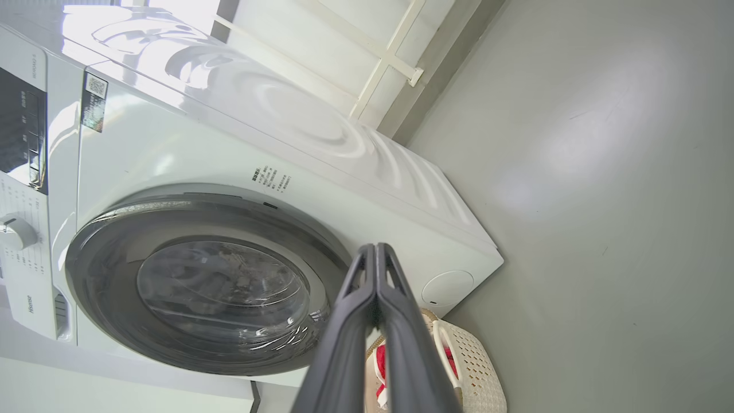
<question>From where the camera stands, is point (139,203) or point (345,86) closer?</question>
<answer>Point (139,203).</answer>
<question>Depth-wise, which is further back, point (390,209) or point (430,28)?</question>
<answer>Point (430,28).</answer>
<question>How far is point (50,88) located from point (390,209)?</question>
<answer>Around 0.419 metres.</answer>
